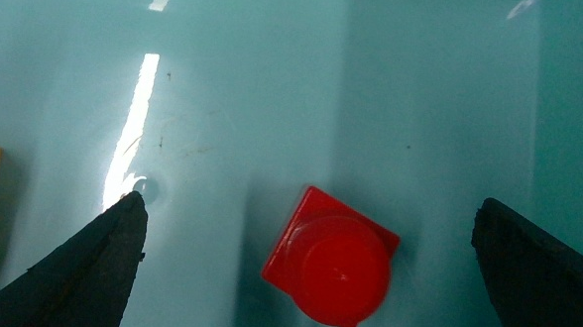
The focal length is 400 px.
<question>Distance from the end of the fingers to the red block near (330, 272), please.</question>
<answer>about 1.7 centimetres</answer>
